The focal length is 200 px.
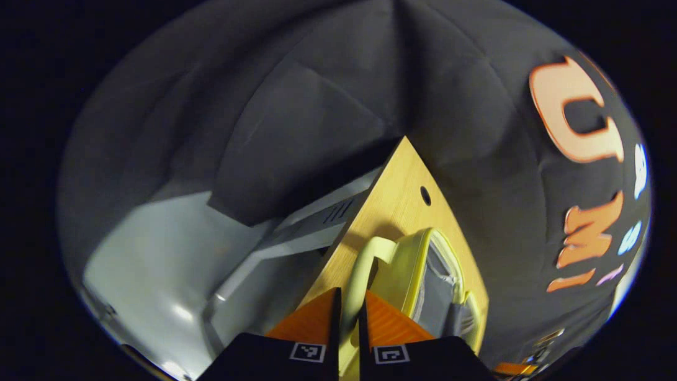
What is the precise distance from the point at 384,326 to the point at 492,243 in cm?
77.0

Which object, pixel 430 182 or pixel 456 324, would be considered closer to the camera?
pixel 456 324

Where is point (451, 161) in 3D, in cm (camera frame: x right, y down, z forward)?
(33.6, -10.7, 52.2)

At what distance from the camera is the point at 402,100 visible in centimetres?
46.0

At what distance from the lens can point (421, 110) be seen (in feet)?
1.52

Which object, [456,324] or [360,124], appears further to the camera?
[360,124]

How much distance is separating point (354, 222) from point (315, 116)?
38.4 cm

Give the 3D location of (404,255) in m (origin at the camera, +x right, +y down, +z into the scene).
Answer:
(0.070, 0.079, 0.192)

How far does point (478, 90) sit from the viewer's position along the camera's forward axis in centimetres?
33.7

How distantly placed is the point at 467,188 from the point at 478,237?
0.26 meters

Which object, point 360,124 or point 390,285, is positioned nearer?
point 390,285

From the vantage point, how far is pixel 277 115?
502 millimetres

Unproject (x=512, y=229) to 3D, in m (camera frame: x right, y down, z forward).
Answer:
(0.609, 0.139, 0.484)

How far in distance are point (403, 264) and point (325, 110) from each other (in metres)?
0.47

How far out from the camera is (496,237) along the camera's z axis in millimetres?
551

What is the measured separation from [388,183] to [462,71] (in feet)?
1.22

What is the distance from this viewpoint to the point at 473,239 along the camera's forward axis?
63.2cm

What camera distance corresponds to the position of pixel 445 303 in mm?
264

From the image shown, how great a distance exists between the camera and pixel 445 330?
0.733ft

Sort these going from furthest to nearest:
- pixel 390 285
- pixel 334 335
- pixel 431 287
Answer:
1. pixel 431 287
2. pixel 390 285
3. pixel 334 335

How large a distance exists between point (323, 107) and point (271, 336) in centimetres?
53.9

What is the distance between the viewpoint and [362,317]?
93 mm

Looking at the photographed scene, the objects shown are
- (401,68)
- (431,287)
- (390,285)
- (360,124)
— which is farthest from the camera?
(360,124)
